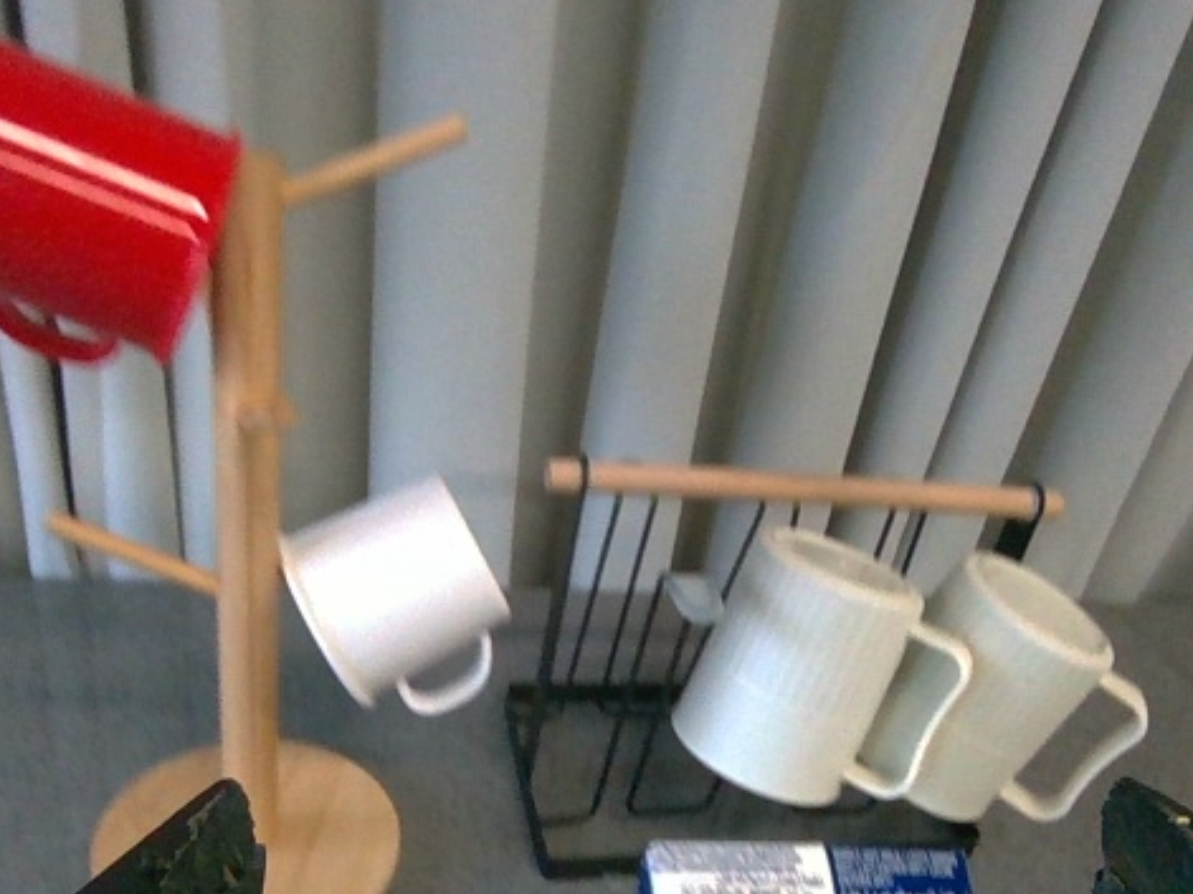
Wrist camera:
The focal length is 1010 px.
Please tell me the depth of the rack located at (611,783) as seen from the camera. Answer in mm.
About 518 mm
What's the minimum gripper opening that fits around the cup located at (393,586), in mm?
About 67 mm
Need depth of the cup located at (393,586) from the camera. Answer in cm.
About 36.8 cm
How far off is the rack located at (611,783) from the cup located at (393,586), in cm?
About 20.1 cm
